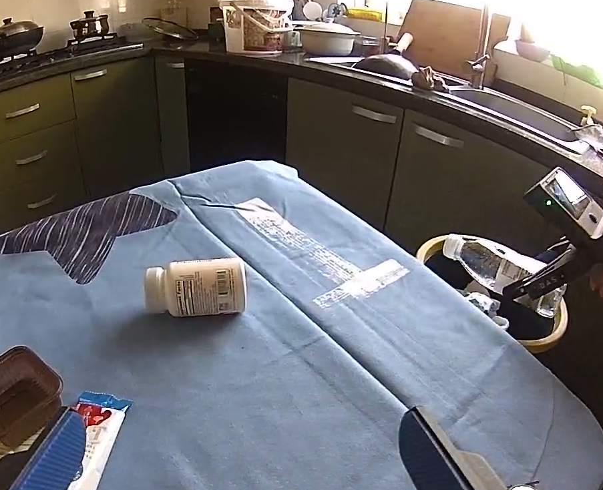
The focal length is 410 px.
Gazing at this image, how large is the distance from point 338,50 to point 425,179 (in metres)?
0.670

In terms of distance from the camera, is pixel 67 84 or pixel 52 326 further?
pixel 67 84

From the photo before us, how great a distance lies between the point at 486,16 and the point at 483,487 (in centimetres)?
133.3

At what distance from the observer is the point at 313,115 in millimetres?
1141

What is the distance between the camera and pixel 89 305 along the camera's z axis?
0.344m

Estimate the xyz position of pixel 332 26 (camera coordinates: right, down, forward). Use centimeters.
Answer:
(13.7, -79.1, 133.4)

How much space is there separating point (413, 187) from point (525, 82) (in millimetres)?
634

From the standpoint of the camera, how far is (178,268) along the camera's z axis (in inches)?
12.85

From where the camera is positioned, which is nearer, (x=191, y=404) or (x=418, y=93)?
(x=191, y=404)

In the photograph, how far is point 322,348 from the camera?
0.328m

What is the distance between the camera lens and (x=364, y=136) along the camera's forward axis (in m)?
1.038

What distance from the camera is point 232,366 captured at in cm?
30.3

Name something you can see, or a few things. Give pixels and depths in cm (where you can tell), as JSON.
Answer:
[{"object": "tube", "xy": [91, 465]}, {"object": "bin", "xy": [429, 248], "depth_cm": 56.3}, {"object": "white pill bottle", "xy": [195, 288], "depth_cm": 32.1}, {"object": "blue tablecloth", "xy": [278, 372], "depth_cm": 30.4}, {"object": "brown plastic tray", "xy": [11, 395], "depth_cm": 24.5}]

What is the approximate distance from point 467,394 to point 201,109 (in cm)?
151.1

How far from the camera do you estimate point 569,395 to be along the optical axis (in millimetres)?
304

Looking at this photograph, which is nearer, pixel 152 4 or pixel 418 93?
pixel 418 93

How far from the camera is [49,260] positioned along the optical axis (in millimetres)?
387

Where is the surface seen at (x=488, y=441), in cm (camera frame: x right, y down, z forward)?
(14.8, 14.1, 26.3)
